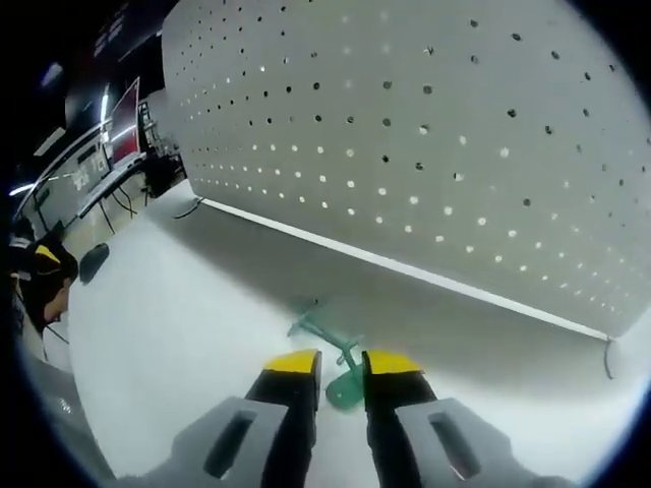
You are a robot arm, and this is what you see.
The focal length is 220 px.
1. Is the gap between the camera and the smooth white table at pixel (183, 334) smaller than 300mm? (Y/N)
Y
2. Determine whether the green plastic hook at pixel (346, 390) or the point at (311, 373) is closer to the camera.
the point at (311, 373)
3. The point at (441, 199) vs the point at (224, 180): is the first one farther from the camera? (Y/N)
N
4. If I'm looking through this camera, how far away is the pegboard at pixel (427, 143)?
approx. 113mm
